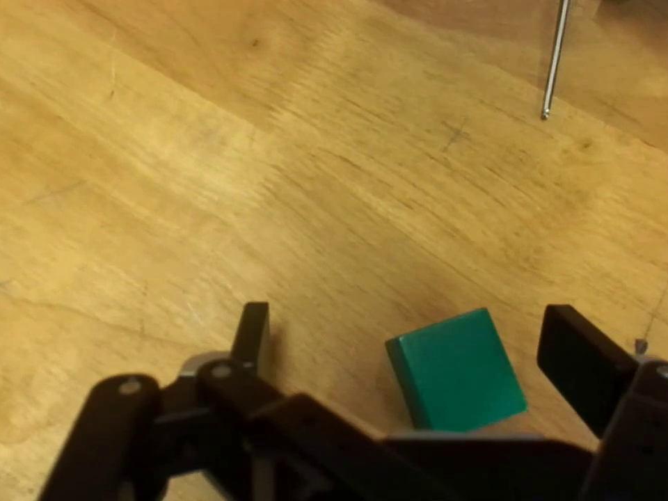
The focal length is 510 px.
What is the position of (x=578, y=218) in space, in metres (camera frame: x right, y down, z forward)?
(0.096, -0.012, 0.205)

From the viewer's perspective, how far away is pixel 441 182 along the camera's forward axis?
206 mm

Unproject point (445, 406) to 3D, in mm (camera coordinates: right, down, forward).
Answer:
(35, 49, 163)

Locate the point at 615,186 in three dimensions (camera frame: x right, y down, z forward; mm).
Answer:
(112, -26, 210)

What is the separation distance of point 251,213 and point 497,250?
9.6 centimetres

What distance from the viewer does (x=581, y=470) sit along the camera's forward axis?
88 millimetres

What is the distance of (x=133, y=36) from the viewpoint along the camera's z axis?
8.43 inches

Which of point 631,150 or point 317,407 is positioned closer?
point 317,407

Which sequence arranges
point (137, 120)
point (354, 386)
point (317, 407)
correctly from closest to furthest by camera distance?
1. point (317, 407)
2. point (354, 386)
3. point (137, 120)

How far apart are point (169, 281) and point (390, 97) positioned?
117 millimetres

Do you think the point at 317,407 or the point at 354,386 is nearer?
the point at 317,407

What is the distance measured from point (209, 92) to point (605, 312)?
0.178 metres

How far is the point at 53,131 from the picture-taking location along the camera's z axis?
0.660 feet

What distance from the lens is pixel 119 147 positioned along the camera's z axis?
7.92 inches

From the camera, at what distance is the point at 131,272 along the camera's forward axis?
7.43 inches

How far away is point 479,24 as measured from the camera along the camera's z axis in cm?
22.5

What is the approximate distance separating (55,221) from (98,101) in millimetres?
53

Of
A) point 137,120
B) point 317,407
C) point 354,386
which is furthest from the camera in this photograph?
point 137,120

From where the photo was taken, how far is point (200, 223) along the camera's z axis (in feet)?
0.641

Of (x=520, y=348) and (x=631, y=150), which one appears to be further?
(x=631, y=150)

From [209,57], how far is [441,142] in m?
0.103

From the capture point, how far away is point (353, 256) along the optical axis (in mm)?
196

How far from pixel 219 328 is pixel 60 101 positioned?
11.5 cm
